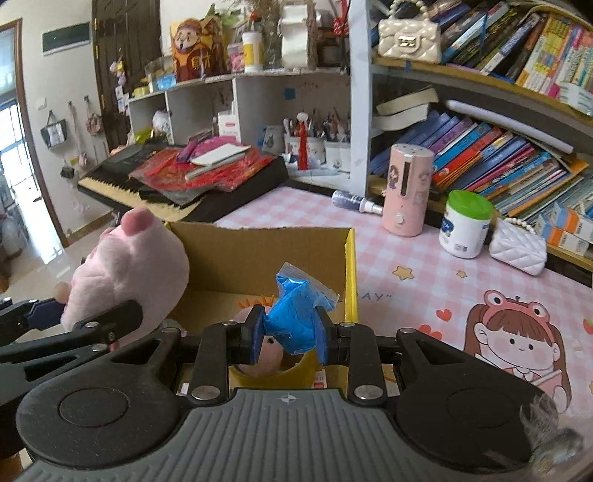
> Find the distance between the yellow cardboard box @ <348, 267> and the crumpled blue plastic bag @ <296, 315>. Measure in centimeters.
13.8 centimeters
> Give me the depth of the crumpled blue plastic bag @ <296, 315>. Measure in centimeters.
13.4 centimeters
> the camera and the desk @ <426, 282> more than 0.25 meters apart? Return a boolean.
true
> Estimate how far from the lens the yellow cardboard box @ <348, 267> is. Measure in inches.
10.3 inches
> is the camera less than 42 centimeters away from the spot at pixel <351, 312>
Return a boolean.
true
